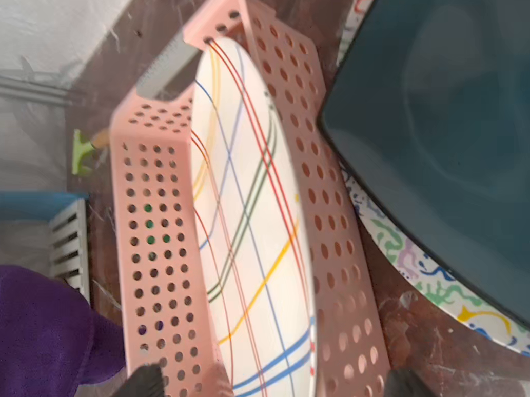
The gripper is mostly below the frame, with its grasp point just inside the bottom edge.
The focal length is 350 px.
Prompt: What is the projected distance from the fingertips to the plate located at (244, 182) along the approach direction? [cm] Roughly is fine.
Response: 13 cm

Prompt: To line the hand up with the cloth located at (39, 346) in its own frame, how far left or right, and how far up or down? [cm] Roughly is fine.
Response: left 19 cm; down 14 cm

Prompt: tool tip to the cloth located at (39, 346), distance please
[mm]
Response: 274 mm

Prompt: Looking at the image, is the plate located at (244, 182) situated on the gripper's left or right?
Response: left

